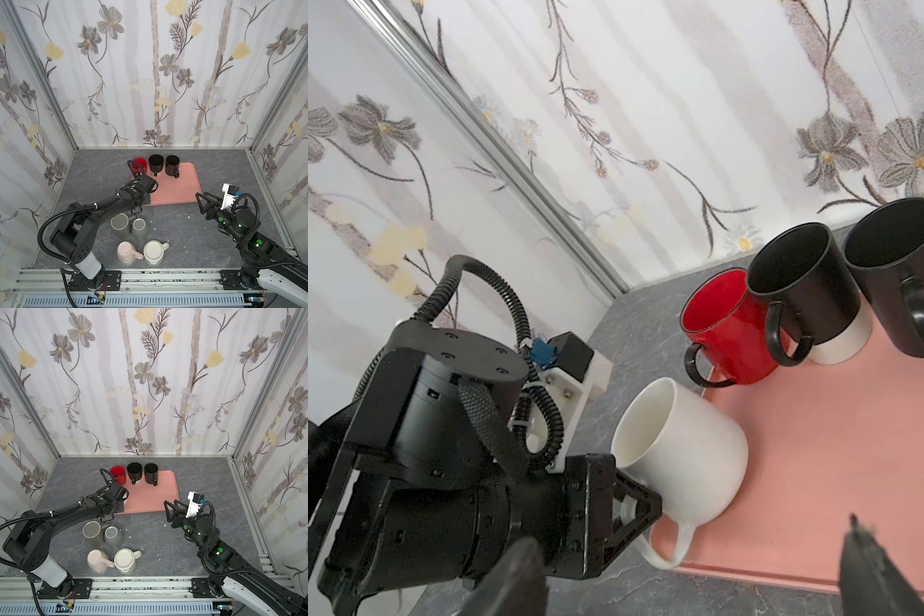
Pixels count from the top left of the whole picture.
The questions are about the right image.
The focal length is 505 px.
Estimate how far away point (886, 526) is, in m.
0.340
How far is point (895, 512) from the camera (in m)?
0.343
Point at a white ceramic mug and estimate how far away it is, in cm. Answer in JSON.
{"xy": [682, 461], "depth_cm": 39.1}
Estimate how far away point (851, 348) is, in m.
0.461
